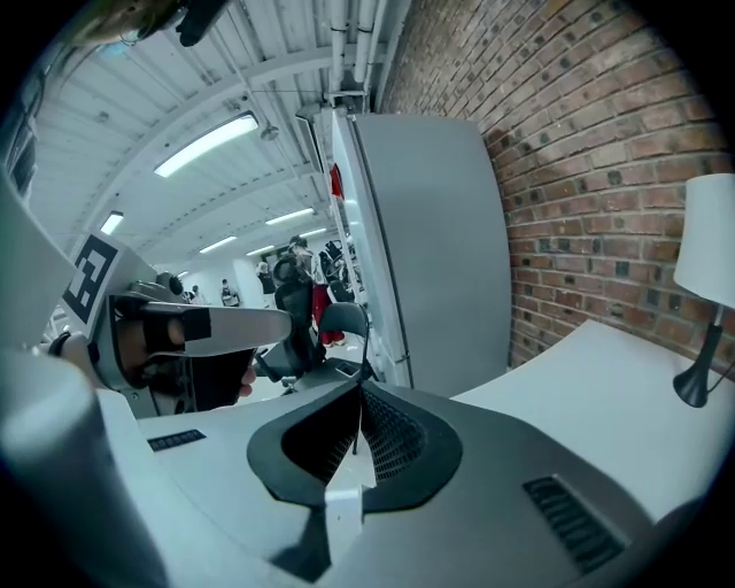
depth of the spot at pixel (317, 226) (mm)	3592
the spot at pixel (387, 231) ↔ the spot at pixel (403, 362) distance (mm)	424
the spot at pixel (403, 362) depth estimate (mm)	558
the spot at pixel (308, 349)/the spot at pixel (482, 192) closer to camera	spot at pixel (482, 192)
camera range to the spot at pixel (387, 231) (mm)	479
depth reading for the spot at pixel (385, 182) (mm)	450
